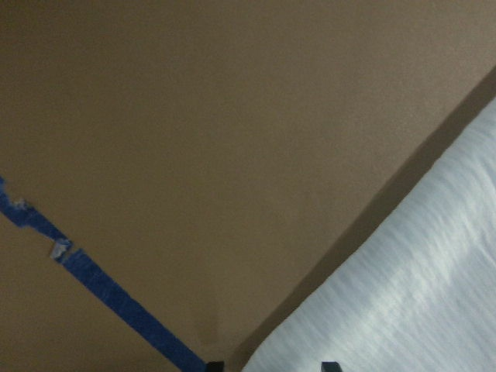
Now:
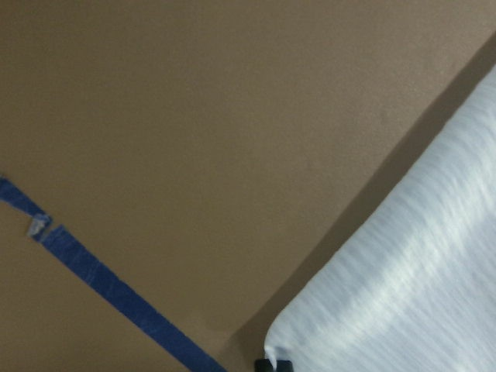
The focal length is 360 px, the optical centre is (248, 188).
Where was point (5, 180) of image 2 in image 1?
[32, 209]
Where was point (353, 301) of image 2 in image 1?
[343, 323]
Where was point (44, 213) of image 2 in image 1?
[66, 238]
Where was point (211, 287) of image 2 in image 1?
[213, 306]
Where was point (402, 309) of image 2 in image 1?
[391, 332]
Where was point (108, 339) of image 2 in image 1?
[119, 351]
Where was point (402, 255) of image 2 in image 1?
[389, 283]
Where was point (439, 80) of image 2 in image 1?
[430, 121]
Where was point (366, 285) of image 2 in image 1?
[354, 309]
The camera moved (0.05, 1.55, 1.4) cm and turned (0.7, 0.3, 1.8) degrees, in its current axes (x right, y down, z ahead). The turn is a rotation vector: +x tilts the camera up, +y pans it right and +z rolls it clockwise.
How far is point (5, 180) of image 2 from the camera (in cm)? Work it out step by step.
Match in image 1: (32, 209)
Lens distortion: small
Corrected for the turn = (32, 209) rotated by (-0.7, -0.3, -1.8) degrees = (30, 220)
Parallax in y = 220 - 180 = 40 px
Pixels from centre = 220 - 188 = 32 px
Depth = (focal length * move down - pixels from centre * move ahead) / parallax = (360 * 1.55 - 32 * 1.4) / 40 = (558 - 44.8) / 40 = 513.2 / 40 = 12.8 cm
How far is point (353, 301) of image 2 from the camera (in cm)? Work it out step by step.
Match in image 1: (343, 323)
Lens distortion: small
Corrected for the turn = (343, 323) rotated by (-0.7, -0.3, -1.8) degrees = (346, 325)
Parallax in y = 325 - 301 = 24 px
Pixels from centre = 325 - 188 = 137 px
Depth = (focal length * move down - pixels from centre * move ahead) / parallax = (360 * 1.55 - 137 * 1.4) / 24 = (558 - 191.8) / 24 = 366.2 / 24 = 15.3 cm
